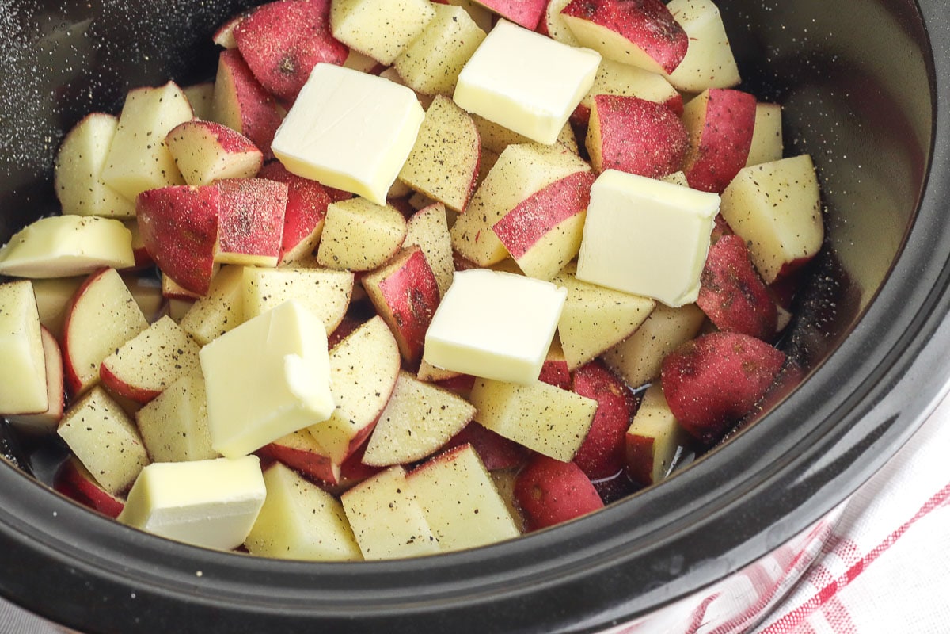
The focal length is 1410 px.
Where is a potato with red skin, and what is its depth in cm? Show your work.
Position in the image: (718, 380)
Opposite edges: (670, 410), (773, 347)
Apparent span = √((773 - 670)² + (410 - 347)²) = 121 px
Physical span ≈ 3.5 cm
Depth = focal length · physical span / apparent span = 1410 · 3.5 / 121 = 40.8 cm
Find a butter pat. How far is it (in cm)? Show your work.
Position in the image: (267, 380)
Opposite edges: (218, 449), (310, 313)
Apparent span = √((310 - 218)² + (449 - 313)²) = 164 px
Physical span ≈ 4.5 cm
Depth = focal length · physical span / apparent span = 1410 · 4.5 / 164 = 38.7 cm
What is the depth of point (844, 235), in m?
0.43
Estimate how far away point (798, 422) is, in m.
0.33
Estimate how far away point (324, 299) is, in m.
0.42
